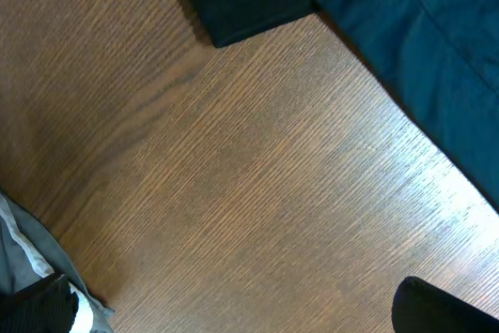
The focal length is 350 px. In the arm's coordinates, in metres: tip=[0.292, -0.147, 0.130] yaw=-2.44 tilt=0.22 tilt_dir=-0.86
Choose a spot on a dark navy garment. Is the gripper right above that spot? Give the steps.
Dark navy garment: at (465, 38)
Spot straight below the gripper: (234, 174)
Error right in the image ~ 0.142 m
Error up in the image ~ 0.088 m
Image right, in the arm's axes = (cos(yaw), sin(yaw)) = (cos(-2.44), sin(-2.44)) = (-0.764, -0.645)
Image up, in the arm's axes = (-sin(yaw), cos(yaw)) = (0.645, -0.764)
Move = error right * image right + error up * image up = 0.142 * (-0.764, -0.645) + 0.088 * (0.645, -0.764) = (-0.052, -0.159) m
Goal = tip + move = (0.292, -0.147) + (-0.052, -0.159) = (0.240, -0.306) m
Distance to move = sqrt((-0.052)**2 + (-0.159)**2) = 0.167 m
Lined up (within 0.02 m)? 0.167 >= 0.02, so no
